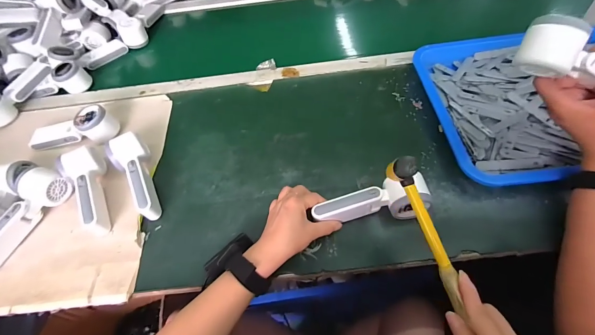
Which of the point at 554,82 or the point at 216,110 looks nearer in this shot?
the point at 554,82

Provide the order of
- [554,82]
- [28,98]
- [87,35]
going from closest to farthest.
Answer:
1. [554,82]
2. [28,98]
3. [87,35]

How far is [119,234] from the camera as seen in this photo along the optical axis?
465 millimetres

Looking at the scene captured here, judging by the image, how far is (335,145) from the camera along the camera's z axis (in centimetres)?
53.2

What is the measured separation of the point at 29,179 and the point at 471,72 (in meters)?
0.784

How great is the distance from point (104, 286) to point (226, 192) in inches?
8.41

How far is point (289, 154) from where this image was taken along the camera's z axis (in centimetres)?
52.6

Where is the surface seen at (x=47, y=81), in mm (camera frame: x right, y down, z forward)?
(-555, -191, 666)

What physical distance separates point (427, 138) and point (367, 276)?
0.495 m

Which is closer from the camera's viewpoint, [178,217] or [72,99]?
[178,217]

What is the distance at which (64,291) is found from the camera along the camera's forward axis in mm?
428

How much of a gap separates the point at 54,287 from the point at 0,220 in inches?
5.17

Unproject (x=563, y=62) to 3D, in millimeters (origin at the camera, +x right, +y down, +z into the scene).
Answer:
(305, -120, 344)

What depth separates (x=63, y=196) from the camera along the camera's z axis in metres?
0.503

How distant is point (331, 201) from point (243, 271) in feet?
0.499

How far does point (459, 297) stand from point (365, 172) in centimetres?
22.9

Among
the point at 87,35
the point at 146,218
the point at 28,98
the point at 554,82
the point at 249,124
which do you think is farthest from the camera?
the point at 87,35

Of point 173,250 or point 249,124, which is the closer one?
point 173,250

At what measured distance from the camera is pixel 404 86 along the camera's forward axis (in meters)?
0.601

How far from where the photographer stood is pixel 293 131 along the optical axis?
0.557 m

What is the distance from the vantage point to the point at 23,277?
17.53 inches

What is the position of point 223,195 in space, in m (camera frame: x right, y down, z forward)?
(-0.122, 0.046, 0.498)

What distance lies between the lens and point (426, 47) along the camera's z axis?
601 millimetres
